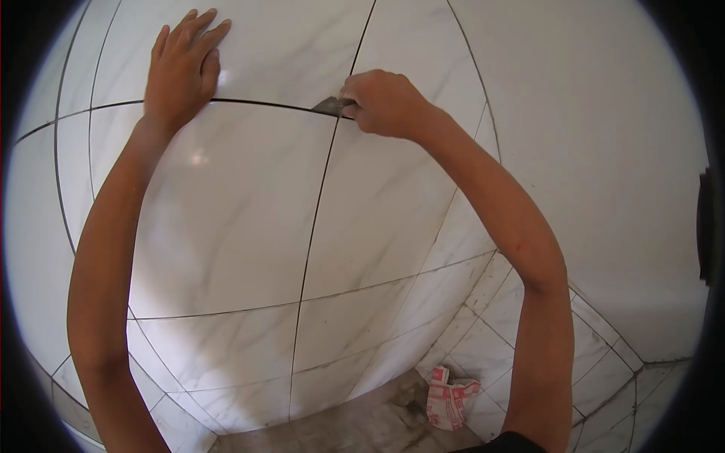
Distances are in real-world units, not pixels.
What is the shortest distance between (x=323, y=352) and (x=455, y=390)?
102.4 centimetres

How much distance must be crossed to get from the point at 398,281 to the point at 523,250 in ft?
1.633

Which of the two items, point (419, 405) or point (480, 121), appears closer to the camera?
point (480, 121)

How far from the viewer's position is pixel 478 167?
22.3 centimetres

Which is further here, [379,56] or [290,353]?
[290,353]

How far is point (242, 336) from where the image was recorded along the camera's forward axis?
46.1cm

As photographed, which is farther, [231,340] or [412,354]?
[412,354]

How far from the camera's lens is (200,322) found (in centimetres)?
37.2

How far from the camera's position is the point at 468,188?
0.241 metres

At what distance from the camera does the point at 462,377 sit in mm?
1168

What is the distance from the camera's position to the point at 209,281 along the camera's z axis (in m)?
0.346

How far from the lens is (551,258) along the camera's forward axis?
0.204 metres

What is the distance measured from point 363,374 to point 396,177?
1.044m

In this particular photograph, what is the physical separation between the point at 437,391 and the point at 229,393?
1.295m

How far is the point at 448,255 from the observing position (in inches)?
31.41

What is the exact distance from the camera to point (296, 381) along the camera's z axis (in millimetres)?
731

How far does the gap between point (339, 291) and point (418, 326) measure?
2.197 ft

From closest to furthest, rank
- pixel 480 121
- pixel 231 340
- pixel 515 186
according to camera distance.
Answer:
pixel 515 186, pixel 231 340, pixel 480 121

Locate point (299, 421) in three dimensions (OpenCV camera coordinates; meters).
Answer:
(-0.367, 1.171, 1.011)

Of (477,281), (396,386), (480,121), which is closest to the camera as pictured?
(480,121)

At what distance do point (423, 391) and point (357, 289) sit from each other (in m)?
1.484

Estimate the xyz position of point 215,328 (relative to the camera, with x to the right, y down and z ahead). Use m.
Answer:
(-0.317, 0.221, 0.405)

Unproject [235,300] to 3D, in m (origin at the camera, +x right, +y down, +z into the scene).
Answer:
(-0.250, 0.147, 0.403)
